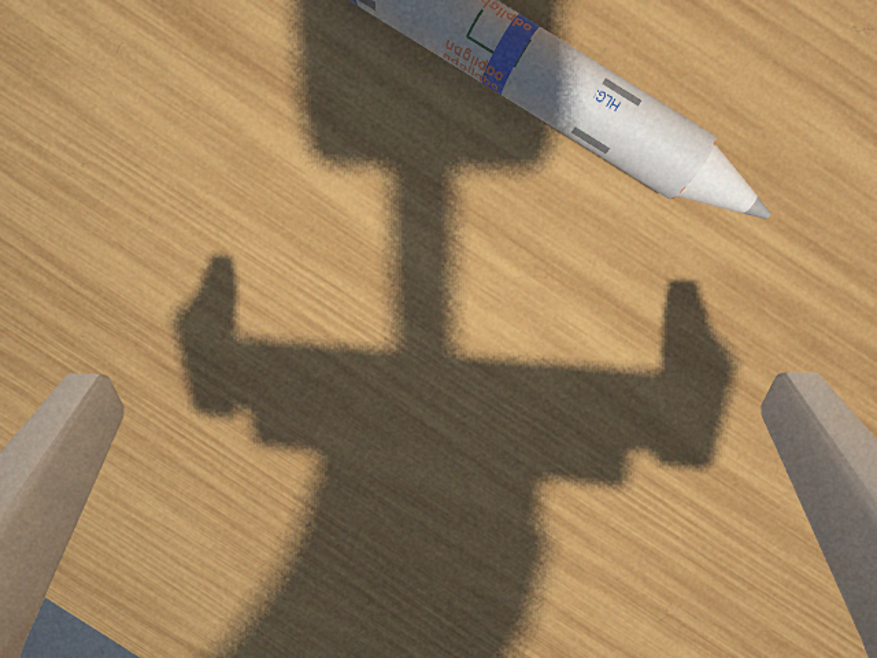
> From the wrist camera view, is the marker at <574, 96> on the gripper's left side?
nope
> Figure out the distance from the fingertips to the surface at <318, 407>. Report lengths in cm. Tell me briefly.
Around 10.1 cm, I'd say.
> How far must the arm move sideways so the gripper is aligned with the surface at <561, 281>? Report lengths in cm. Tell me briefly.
3.1 cm right or so.
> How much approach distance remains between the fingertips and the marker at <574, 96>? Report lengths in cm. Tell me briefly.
Looks like 5.7 cm.
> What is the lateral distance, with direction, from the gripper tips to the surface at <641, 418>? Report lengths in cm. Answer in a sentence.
I'd say 5.5 cm right.
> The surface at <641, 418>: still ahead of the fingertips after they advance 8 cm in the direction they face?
nope
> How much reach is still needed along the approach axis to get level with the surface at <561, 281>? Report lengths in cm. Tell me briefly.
5.8 cm more.
